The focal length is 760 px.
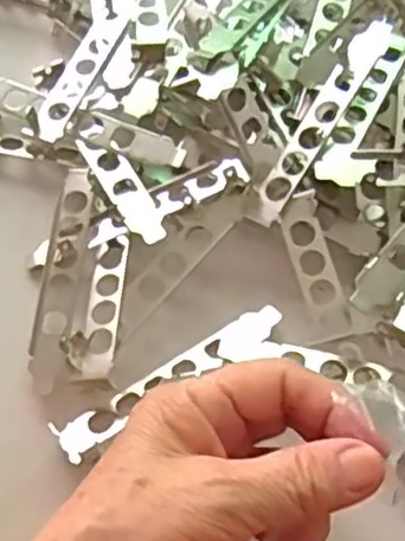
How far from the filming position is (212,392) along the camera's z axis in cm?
28.7

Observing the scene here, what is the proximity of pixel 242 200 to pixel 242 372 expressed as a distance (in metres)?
0.118

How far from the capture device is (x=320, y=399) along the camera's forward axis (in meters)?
0.290

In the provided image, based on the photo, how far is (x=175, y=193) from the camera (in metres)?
0.385

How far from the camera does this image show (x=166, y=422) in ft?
0.922

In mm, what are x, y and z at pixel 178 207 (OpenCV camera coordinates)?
(-12, -31, 382)

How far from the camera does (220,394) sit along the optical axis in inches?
11.31

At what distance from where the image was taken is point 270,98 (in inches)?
16.30

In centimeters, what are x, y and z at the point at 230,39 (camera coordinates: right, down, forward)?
(1.4, -11.9, 39.8)

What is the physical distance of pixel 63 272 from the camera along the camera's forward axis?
37.3 cm

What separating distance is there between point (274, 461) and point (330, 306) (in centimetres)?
12.0

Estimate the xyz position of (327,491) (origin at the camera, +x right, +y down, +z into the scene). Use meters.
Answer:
(0.043, 0.077, 0.268)

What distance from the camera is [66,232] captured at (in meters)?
0.382

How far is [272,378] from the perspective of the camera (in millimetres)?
291
